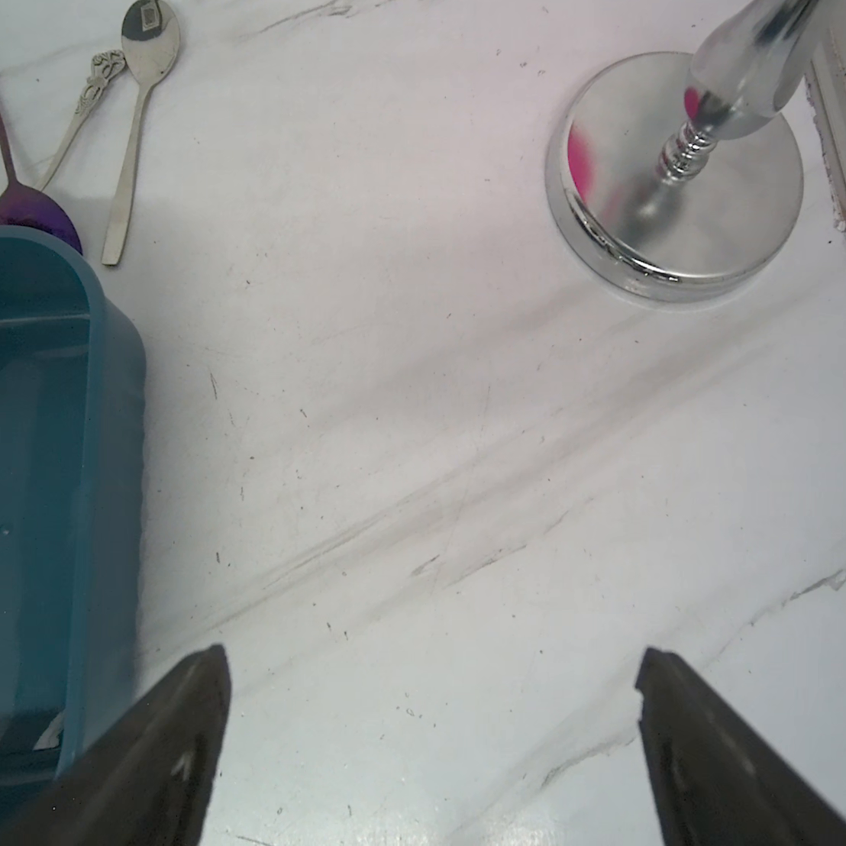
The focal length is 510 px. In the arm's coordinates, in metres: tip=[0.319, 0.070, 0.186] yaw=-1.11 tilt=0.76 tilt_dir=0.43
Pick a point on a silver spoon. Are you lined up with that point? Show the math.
Silver spoon: pixel (149, 27)
Spot straight below the gripper: (421, 601)
Gap right in the picture ≈ -0.176 m
Gap up in the picture ≈ 0.315 m
Picture right, in the arm's axes = (cos(yaw), sin(yaw)) = (cos(-1.11), sin(-1.11)) = (0.445, -0.896)
Picture up, in the arm's axes = (-sin(yaw), cos(yaw)) = (0.896, 0.445)
Move = gap right * picture right + gap up * picture up = -0.176 * (0.445, -0.896) + 0.315 * (0.896, 0.445) = (0.204, 0.298) m
New position = tip + move = (0.319, 0.070) + (0.204, 0.298) = (0.523, 0.368) m
Length of the move = sqrt(0.204^2 + 0.298^2) = 0.361 m
Lined up (within 0.02 m)? 0.361 >= 0.02, so no
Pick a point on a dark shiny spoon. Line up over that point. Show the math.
Dark shiny spoon: pixel (21, 208)
Spot straight below the gripper: (421, 601)
Gap right in the picture ≈ -0.226 m
Gap up in the picture ≈ 0.190 m
Picture right, in the arm's axes = (cos(yaw), sin(yaw)) = (cos(-1.11), sin(-1.11)) = (0.445, -0.896)
Picture up, in the arm's axes = (-sin(yaw), cos(yaw)) = (0.896, 0.445)
Move = gap right * picture right + gap up * picture up = -0.226 * (0.445, -0.896) + 0.190 * (0.896, 0.445) = (0.070, 0.287) m
New position = tip + move = (0.319, 0.070) + (0.070, 0.287) = (0.389, 0.357) m
Length of the move = sqrt(0.070^2 + 0.287^2) = 0.295 m
Lined up before moving (within 0.02 m)? 0.295 >= 0.02, so no
